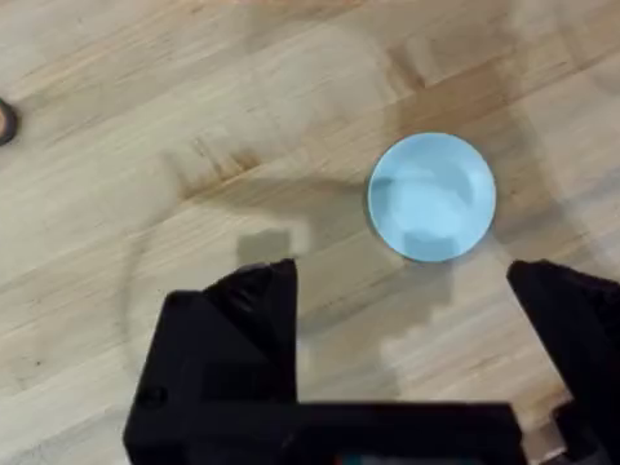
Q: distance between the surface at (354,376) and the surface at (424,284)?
The distance is about 105 mm.

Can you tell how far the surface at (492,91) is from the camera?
Roughly 434 mm from the viewpoint.

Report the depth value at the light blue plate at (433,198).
425 mm or so.

